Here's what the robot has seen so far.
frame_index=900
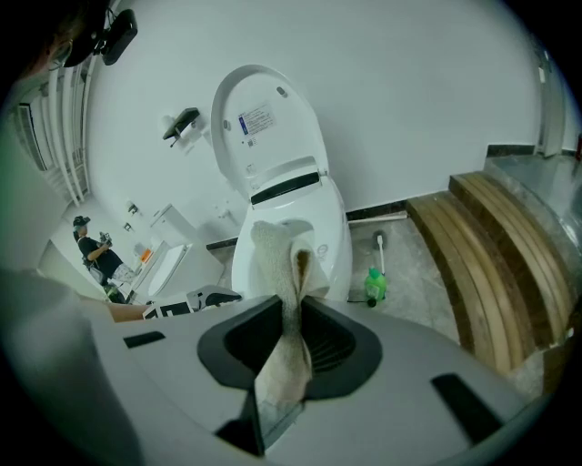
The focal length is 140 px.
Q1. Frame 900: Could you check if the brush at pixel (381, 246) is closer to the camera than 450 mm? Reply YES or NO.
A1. NO

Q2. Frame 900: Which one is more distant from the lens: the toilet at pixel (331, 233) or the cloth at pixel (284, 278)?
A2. toilet

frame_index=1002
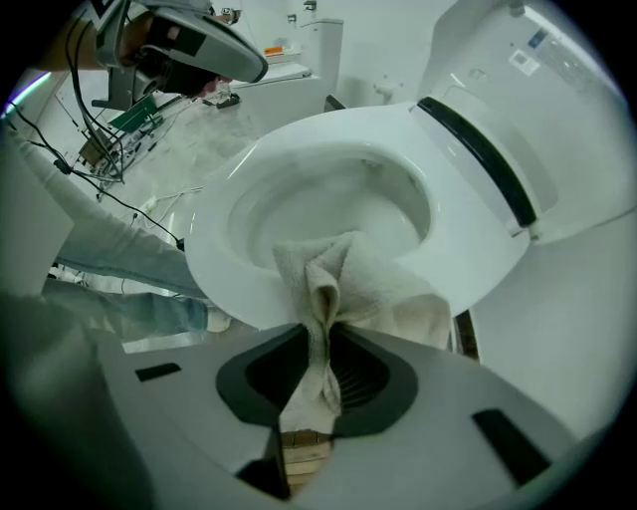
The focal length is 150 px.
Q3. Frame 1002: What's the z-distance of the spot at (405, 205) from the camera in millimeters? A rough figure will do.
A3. 327

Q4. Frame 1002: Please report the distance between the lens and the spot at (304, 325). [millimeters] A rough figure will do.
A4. 97

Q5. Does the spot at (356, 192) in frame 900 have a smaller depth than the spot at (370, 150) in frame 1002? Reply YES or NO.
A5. NO

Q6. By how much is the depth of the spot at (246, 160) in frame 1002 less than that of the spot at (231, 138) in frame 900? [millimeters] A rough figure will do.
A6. 298

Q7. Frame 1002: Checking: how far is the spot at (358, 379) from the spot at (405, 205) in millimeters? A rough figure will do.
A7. 368

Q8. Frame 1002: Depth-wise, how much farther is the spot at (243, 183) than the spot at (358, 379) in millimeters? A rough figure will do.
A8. 131

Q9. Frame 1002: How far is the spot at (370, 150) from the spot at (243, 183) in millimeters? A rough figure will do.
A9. 224

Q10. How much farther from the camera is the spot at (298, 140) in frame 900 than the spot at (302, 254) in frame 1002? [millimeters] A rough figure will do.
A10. 347

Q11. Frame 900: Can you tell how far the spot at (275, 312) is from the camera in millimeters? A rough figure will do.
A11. 90

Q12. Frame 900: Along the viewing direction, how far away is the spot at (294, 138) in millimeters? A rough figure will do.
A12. 462

